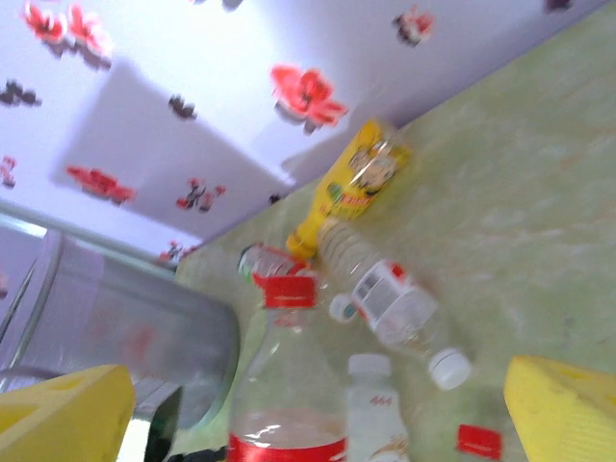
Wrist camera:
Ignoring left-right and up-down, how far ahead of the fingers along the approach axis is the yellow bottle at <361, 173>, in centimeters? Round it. 36 centimeters in the pointing direction.
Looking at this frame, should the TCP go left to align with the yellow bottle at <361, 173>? no
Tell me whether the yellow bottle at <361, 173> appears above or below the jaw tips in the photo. In the photo, the yellow bottle at <361, 173> is above the jaw tips.
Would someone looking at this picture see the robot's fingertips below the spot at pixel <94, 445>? No.
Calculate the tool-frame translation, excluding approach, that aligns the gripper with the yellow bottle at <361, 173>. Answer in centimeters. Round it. You'd move 6 centimeters to the right and 5 centimeters down.
